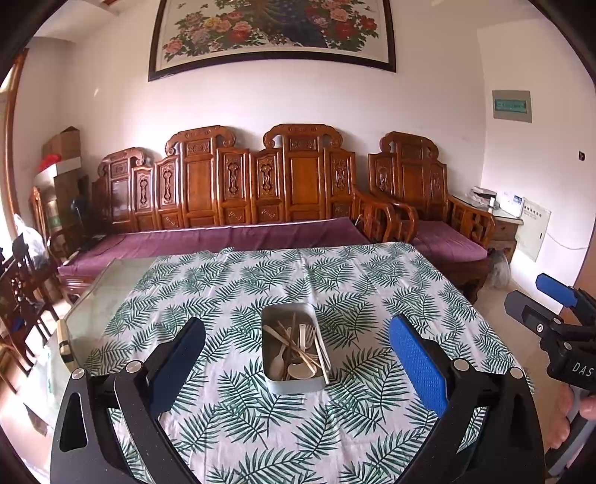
The estimated depth of the metal tin at (x=292, y=384) from the camera is thirty-five centimetres.
By my estimate, point (x=286, y=241) is one hundred twenty centimetres from the camera.
Of the pair point (x=129, y=168) and the worktop at (x=373, y=283), the one farther out is point (x=129, y=168).
Weighing point (x=433, y=359) against point (x=434, y=88) for camera distance, the nearer is point (x=433, y=359).
From the lens, point (x=349, y=168) is about one hundred forty-two centimetres away.
